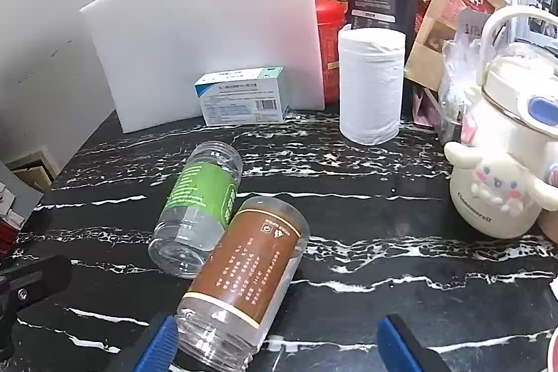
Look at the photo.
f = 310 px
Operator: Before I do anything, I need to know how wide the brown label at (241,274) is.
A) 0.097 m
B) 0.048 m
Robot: B)
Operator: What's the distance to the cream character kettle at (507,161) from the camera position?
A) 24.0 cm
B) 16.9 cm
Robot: B)
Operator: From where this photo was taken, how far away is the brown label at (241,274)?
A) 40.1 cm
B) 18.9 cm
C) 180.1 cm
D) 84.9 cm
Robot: B)
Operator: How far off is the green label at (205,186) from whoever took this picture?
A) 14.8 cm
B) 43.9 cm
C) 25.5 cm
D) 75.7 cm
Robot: C)
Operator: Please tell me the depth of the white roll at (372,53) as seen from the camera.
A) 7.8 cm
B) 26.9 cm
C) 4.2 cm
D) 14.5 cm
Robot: B)
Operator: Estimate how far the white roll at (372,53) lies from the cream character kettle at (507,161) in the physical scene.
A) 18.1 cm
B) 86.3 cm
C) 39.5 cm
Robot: A)
